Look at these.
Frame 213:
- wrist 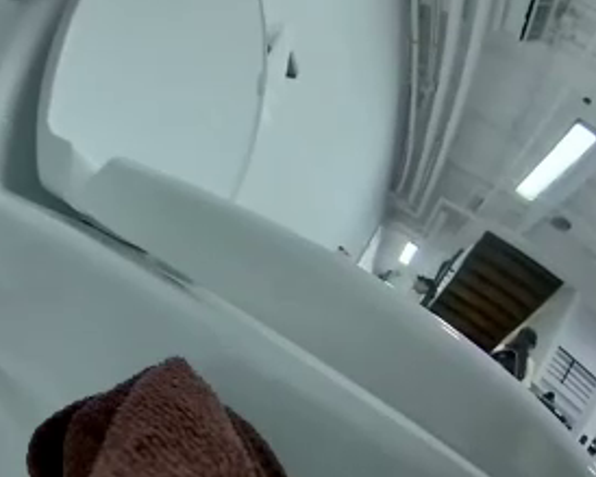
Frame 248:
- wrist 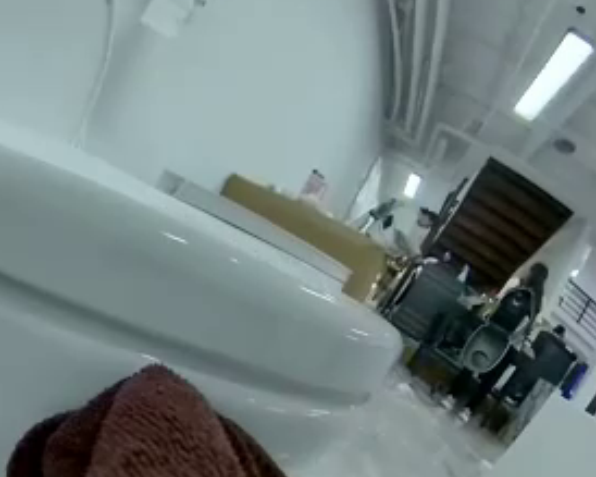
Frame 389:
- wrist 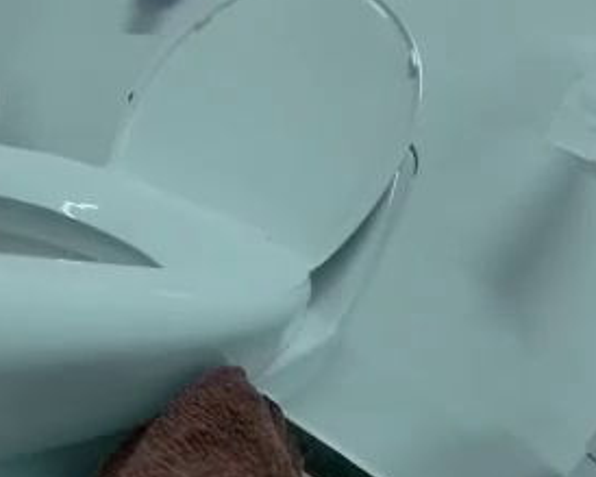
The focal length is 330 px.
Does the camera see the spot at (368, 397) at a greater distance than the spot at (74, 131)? No.
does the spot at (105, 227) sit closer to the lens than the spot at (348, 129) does Yes.
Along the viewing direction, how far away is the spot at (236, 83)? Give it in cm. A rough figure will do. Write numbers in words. Forty-three centimetres.
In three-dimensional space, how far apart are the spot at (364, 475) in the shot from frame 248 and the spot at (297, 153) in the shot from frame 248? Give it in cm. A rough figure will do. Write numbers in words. Two hundred two centimetres.
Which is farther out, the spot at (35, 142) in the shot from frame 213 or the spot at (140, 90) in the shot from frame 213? The spot at (140, 90) in the shot from frame 213.
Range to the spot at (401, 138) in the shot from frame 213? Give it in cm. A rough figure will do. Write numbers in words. Three hundred ninety-two centimetres.
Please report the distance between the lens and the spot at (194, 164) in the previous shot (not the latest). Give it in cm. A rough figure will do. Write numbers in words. One hundred forty-two centimetres.
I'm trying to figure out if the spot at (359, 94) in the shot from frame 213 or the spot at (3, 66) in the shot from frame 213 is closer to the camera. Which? The spot at (3, 66) in the shot from frame 213.
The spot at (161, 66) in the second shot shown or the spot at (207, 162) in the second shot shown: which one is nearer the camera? The spot at (161, 66) in the second shot shown.
